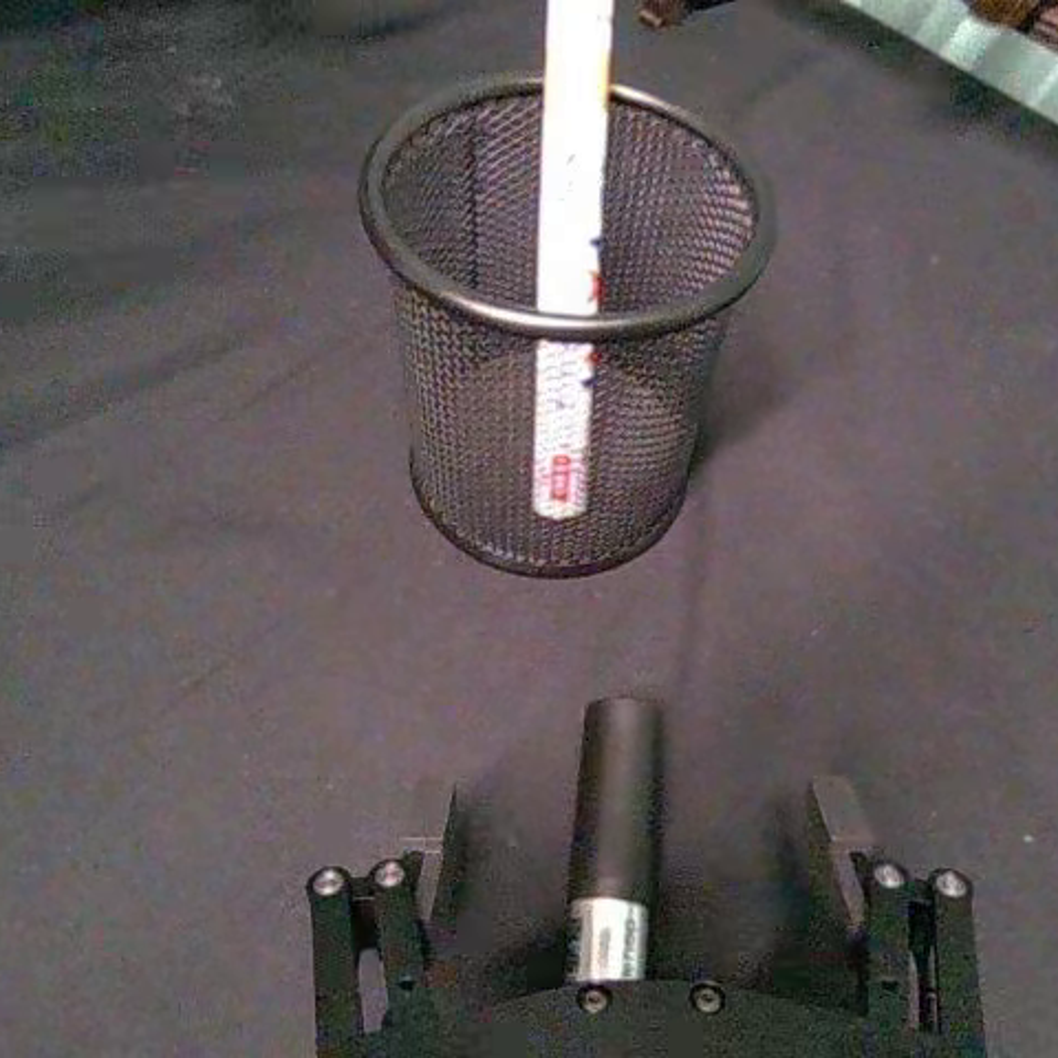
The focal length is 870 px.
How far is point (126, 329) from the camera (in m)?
0.28
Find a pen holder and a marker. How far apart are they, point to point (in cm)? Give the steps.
Pen holder: at (468, 422), depth ≈ 19.8 cm
Marker: at (571, 179), depth ≈ 20.1 cm
Gap across the image ≈ 6.1 cm
Depth gap = 20.1 − 19.8 = 0.3 cm
Distance = √(gap across the image² + depth gap²) = √(6.1² + 0.3²) = 6.1 cm
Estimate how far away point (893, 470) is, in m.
0.27
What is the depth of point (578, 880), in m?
0.19
